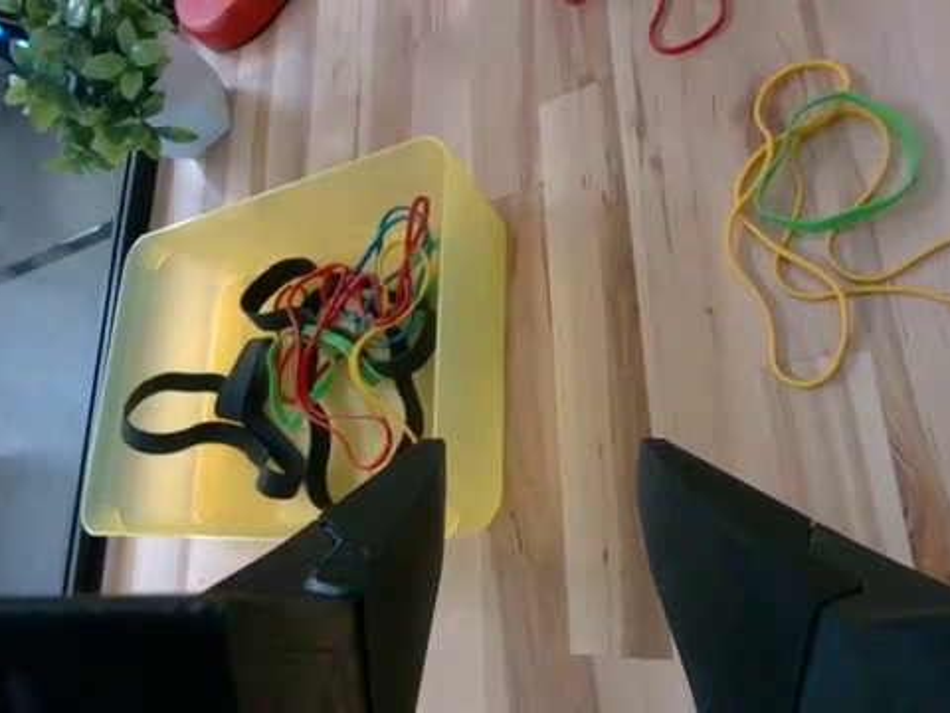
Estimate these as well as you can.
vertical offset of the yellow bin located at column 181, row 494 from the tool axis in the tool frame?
16.7 centimeters down
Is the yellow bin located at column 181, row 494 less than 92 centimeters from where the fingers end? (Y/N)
Y
